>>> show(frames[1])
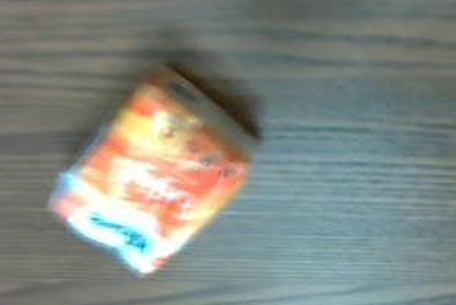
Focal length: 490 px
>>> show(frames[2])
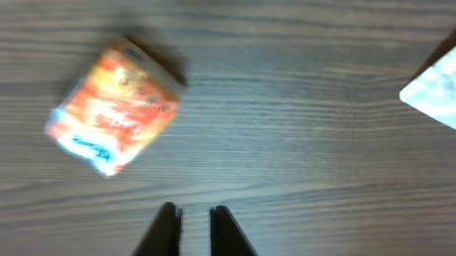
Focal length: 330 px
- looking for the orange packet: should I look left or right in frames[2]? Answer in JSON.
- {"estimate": "left"}
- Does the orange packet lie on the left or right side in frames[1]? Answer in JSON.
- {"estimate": "left"}
